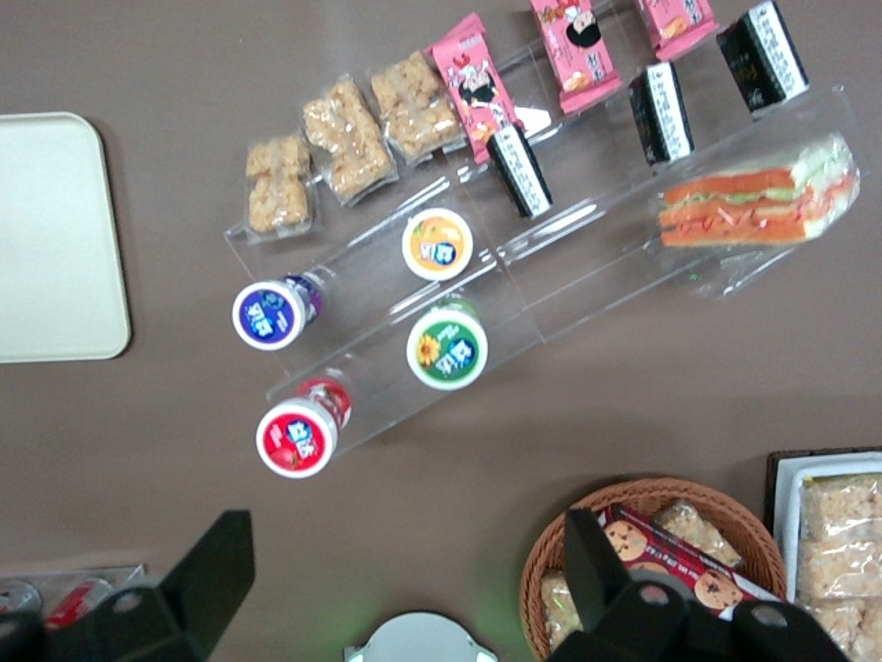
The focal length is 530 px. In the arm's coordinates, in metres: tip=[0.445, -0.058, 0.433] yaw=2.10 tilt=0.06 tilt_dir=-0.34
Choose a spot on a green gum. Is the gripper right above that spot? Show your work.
Green gum: pixel (449, 345)
Going straight down, the gripper lands at: (449, 357)
Gap right in the picture ≈ 0.001 m
Gap up in the picture ≈ 0.008 m
Picture right, in the arm's axes = (cos(yaw), sin(yaw)) = (cos(2.10), sin(2.10)) = (-0.505, 0.863)
Picture up, in the arm's axes = (-sin(yaw), cos(yaw)) = (-0.863, -0.505)
Move = gap right * picture right + gap up * picture up = 0.001 * (-0.505, 0.863) + 0.008 * (-0.863, -0.505) = (-0.007, -0.003) m
Target = tip + move = (0.445, -0.058) + (-0.007, -0.003) = (0.438, -0.061) m
Distance to move = sqrt((-0.007)^2 + (-0.003)^2) = 0.008 m
Lined up (within 0.02 m)? 0.008 < 0.02, so yes
